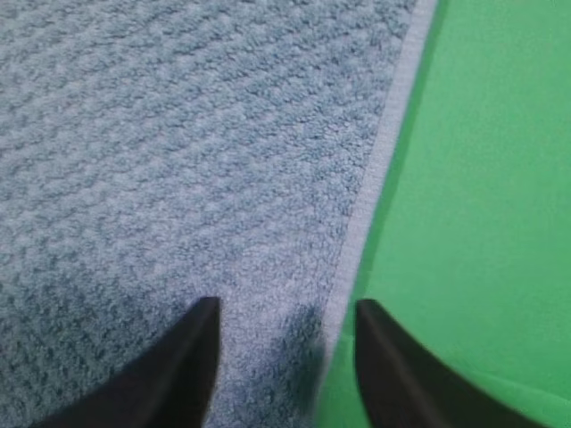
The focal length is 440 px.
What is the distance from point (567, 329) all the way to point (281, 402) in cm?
10.4

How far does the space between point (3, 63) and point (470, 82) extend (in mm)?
163

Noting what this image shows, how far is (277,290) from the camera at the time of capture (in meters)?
0.148

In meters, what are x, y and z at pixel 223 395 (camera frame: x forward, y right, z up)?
(0.148, -0.021, -0.064)

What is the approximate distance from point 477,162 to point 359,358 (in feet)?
0.278

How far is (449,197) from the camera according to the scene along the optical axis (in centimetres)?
15.9

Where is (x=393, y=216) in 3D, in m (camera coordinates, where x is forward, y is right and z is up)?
(0.160, 0.039, -0.005)

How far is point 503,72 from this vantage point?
15.6 cm

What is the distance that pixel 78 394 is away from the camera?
14.7 centimetres

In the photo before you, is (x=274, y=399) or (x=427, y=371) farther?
(x=274, y=399)

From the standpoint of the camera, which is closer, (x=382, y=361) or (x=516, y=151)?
(x=382, y=361)

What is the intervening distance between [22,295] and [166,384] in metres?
0.099

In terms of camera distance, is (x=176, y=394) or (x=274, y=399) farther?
(x=274, y=399)

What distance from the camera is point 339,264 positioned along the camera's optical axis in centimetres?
14.9

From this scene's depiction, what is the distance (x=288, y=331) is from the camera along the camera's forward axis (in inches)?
5.85

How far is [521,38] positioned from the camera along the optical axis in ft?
0.511

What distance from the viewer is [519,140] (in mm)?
156

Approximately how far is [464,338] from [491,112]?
8.1cm

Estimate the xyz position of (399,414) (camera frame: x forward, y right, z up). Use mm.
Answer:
(85, 22, -41)

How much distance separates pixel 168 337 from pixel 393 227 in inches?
3.72

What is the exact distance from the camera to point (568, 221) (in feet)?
0.514
